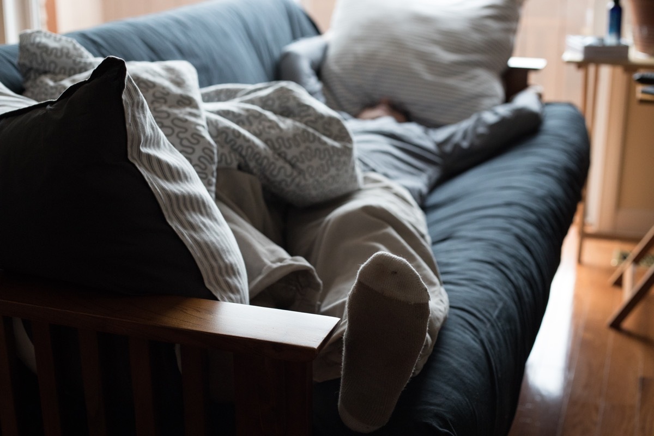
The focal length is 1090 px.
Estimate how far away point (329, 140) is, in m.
2.303
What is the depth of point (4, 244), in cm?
175.9
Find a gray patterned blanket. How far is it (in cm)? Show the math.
Location: (217, 120)
Endpoints: (20, 49), (358, 172)
Size in the image = √((358 - 20)² + (172 - 49)²) = 360 px
Real size ≈ 75.0 cm
Distance = focal length · real size / size in the image = 1090 · 75.0 / 360 = 227.1 cm
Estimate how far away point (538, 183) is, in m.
2.830
